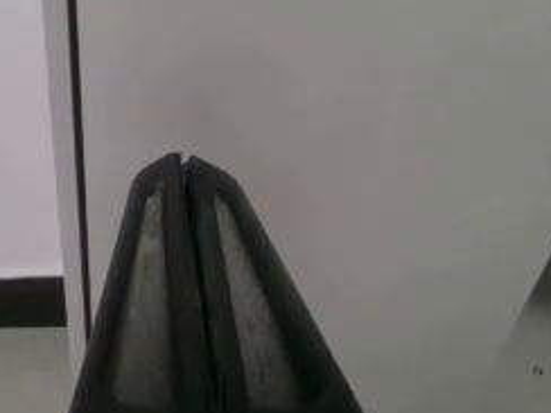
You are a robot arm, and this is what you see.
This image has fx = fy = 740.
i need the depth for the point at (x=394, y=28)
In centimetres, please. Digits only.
29.8
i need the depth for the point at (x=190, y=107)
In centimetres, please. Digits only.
29.6
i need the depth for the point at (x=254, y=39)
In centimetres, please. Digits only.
28.4
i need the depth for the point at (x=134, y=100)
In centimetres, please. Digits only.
28.6
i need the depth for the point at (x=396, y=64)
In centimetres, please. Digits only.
31.0
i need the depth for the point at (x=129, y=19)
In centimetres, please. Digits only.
26.4
